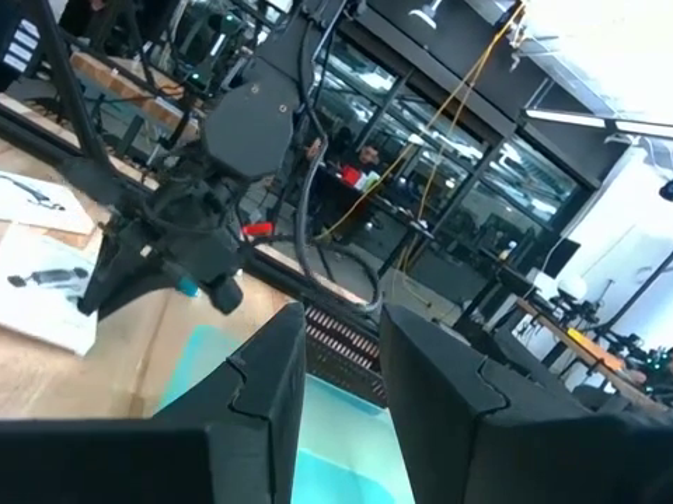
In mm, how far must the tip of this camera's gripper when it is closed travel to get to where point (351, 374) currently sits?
430

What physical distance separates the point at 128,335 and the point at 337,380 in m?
0.236

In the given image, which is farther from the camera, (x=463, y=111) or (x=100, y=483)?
(x=463, y=111)

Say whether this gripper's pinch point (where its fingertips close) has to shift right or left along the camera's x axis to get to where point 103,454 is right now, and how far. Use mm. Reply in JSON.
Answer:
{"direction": "left", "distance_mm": 22}

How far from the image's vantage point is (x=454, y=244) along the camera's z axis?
4.649m

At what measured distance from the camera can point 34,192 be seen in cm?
47.0

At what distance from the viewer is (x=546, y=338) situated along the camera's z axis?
3629 millimetres

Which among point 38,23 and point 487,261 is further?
point 487,261

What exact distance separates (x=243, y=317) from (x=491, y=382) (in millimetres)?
516

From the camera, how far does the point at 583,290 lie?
357.9 cm

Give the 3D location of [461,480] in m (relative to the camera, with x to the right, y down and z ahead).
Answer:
(0.017, 0.032, 0.065)

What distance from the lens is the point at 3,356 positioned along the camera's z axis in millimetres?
293

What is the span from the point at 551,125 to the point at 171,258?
473.0 cm

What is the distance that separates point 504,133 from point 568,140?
0.631m

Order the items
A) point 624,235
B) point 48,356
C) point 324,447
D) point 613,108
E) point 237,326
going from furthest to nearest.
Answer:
1. point 624,235
2. point 613,108
3. point 237,326
4. point 324,447
5. point 48,356

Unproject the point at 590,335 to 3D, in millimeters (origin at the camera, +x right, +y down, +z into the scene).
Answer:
(1896, 624, 3531)

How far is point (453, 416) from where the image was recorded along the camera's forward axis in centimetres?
6.6

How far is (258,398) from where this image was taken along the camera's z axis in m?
0.064

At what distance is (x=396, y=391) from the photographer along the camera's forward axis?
9.2cm

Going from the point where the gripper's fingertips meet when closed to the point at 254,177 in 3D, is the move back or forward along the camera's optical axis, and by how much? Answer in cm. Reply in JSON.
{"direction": "forward", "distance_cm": 21.6}

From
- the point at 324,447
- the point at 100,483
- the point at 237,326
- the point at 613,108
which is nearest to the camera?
the point at 100,483

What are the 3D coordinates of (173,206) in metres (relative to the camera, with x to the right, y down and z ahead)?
(-0.124, -0.034, 0.340)

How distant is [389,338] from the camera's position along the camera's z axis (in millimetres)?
95

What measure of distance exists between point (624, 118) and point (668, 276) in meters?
1.236

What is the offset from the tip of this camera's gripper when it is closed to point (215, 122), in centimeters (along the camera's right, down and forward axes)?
(-8.9, -10.9, 20.7)

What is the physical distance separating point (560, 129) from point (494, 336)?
7.230ft

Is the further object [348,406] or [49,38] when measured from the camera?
[49,38]
